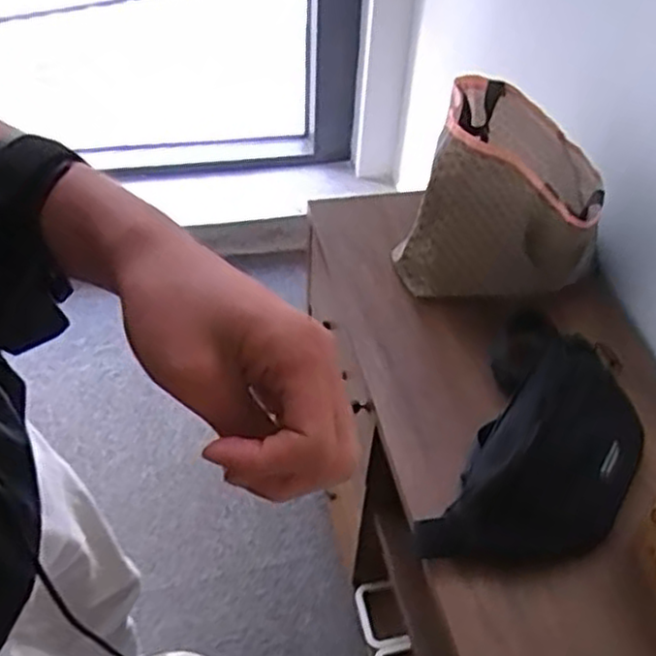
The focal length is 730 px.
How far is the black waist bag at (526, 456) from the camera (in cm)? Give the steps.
Edge pixels: (541, 313), (428, 561)
Real size ≈ 31.2 cm
Size in pixels = √((541 − 428)² + (561 − 313)²) = 273 px
Distance = focal length × real size ÷ size in pixels = 730 × 31.2 ÷ 273 = 83.4 cm
